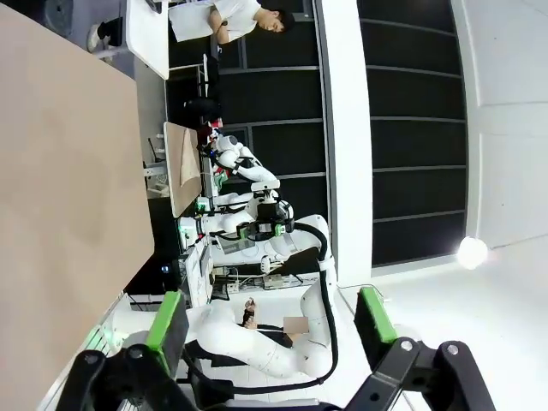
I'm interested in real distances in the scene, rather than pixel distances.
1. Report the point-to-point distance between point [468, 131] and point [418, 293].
320 centimeters
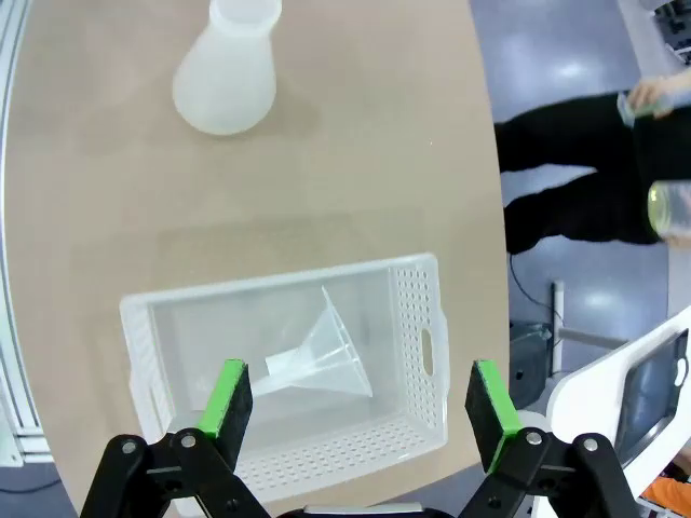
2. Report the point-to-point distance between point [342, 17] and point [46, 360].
50 centimeters
